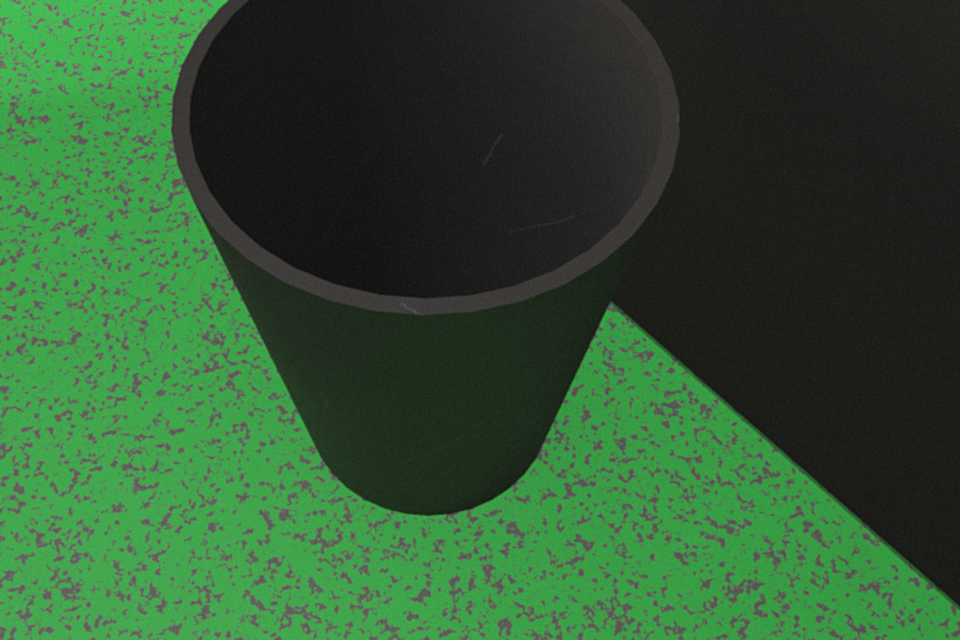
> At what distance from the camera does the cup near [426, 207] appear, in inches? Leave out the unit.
11.1
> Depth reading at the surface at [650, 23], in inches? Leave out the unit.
16.0
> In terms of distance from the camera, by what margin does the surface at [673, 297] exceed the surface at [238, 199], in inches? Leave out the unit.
10.6
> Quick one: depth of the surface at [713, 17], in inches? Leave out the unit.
15.0
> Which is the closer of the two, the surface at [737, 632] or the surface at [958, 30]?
surface at [737, 632]
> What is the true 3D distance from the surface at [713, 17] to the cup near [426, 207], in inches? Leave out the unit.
5.9
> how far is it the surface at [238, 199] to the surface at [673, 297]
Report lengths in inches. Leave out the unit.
11.8
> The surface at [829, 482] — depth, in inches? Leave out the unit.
19.3
